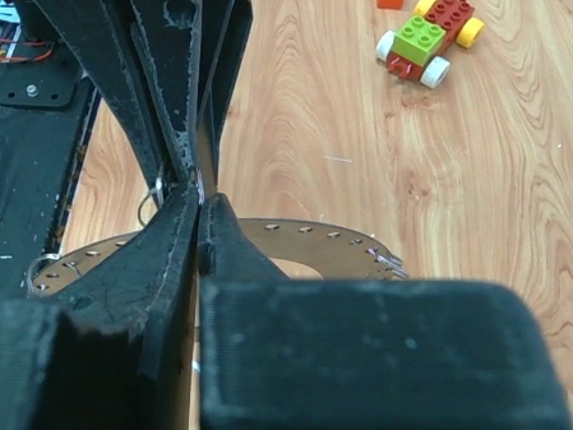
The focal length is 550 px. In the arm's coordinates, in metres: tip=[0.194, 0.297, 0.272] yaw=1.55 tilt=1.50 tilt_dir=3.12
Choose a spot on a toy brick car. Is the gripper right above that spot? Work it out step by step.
Toy brick car: pixel (410, 49)
Spot straight below the gripper: (214, 390)
Offset right in the image ~ 0.165 m
Offset up in the image ~ 0.261 m
Image right, in the arm's axes = (cos(yaw), sin(yaw)) = (cos(1.55), sin(1.55)) = (0.021, 1.000)
Image up, in the arm's axes = (-sin(yaw), cos(yaw)) = (-1.000, 0.021)
Move = offset right * image right + offset up * image up = 0.165 * (0.021, 1.000) + 0.261 * (-1.000, 0.021) = (-0.258, 0.170) m
Goal = tip + move = (0.194, 0.297) + (-0.258, 0.170) = (-0.064, 0.467) m
Length of the move = sqrt((-0.258)**2 + 0.170**2) = 0.309 m
Lined up (within 0.02 m)? 0.309 >= 0.02, so no
